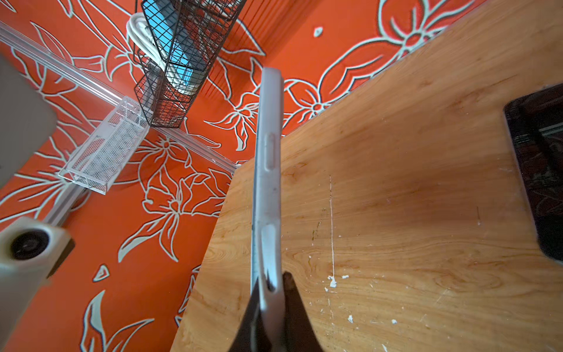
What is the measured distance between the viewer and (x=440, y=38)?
12.34 inches

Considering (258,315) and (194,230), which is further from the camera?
(194,230)

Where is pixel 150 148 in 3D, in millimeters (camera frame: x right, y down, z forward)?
(-469, -78, 744)

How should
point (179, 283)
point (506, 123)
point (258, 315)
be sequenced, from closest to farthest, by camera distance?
point (258, 315), point (506, 123), point (179, 283)

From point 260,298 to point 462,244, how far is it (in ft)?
0.71

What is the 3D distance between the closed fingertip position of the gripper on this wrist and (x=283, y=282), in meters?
0.02

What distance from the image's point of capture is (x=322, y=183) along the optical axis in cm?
38.2

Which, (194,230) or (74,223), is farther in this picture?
(194,230)

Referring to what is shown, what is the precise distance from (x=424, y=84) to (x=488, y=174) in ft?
0.55

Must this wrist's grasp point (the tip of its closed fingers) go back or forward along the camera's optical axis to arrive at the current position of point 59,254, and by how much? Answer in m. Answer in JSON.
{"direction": "forward", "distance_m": 0.062}

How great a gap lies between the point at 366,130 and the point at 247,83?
339 mm

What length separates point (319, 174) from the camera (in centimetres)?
40.2

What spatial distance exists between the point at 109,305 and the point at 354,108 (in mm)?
824

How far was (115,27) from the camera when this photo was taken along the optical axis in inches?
19.27

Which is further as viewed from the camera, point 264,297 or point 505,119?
point 505,119

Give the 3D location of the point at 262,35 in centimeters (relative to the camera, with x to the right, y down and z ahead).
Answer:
(-2.7, -27.3, 42.8)

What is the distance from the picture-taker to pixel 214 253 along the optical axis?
2.105ft

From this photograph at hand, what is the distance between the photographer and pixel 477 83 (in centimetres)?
24.0

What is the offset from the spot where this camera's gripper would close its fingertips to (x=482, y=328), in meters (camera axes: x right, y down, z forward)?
(0.165, 0.067, 0.062)

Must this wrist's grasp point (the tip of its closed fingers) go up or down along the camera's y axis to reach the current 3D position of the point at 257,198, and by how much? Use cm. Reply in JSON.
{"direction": "up", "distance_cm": 4.0}

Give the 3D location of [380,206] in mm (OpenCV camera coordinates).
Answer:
(143, 45, 267)

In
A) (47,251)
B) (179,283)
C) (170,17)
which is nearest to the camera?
(47,251)

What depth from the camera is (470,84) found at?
0.25 m

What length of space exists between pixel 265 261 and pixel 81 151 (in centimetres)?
64.4

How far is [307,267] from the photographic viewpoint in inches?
12.59

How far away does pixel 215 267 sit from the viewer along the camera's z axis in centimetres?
59.4

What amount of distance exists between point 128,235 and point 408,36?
882mm
